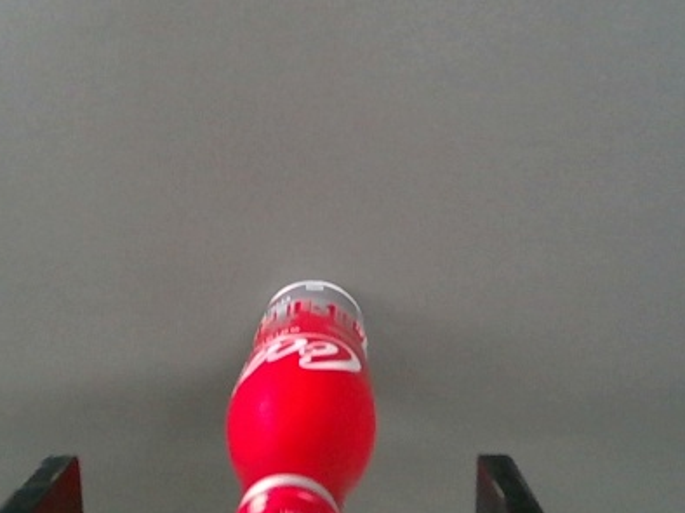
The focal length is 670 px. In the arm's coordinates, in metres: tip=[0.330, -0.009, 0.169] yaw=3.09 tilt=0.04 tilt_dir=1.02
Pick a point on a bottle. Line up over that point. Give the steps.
Bottle: pixel (301, 419)
Going straight down, the gripper lands at: (291, 354)
Gap right in the picture: about 0.005 m
Gap up in the picture: about -0.011 m
Picture right, in the arm's axes = (cos(yaw), sin(yaw)) = (cos(3.09), sin(3.09)) = (-0.999, 0.052)
Picture up, in the arm's axes = (-sin(yaw), cos(yaw)) = (-0.052, -0.999)
Move = gap right * picture right + gap up * picture up = 0.005 * (-0.999, 0.052) + (-0.011) * (-0.052, -0.999) = (-0.004, 0.011) m
Goal = tip + move = (0.330, -0.009) + (-0.004, 0.011) = (0.326, 0.002) m
Length of the move = sqrt((-0.004)^2 + 0.011^2) = 0.012 m
Already lined up (within 0.02 m)? 0.012 < 0.02, so yes
